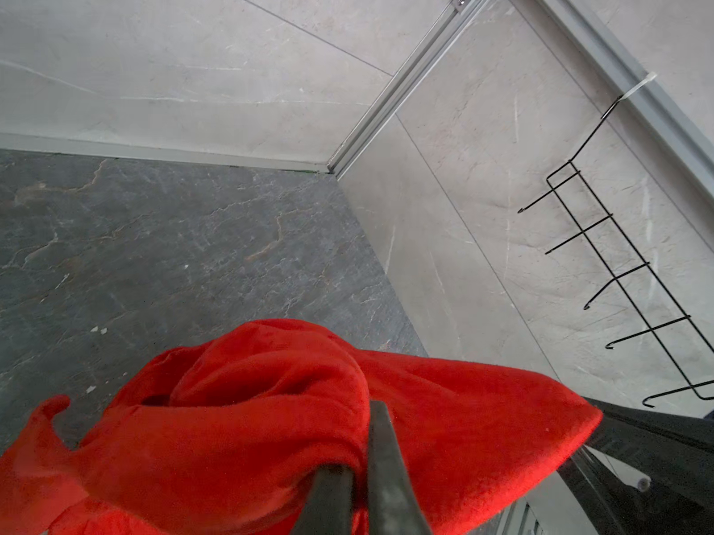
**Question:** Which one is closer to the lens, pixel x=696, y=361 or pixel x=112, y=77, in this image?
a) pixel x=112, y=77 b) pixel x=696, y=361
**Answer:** a

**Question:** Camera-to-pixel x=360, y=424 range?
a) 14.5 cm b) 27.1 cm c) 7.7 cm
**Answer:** c

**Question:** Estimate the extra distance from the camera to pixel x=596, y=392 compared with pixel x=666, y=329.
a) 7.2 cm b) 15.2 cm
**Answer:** a

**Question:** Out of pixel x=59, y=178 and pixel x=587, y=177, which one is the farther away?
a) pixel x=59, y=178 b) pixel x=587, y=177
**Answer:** b

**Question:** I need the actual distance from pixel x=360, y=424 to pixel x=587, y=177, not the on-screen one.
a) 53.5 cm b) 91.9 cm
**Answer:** a

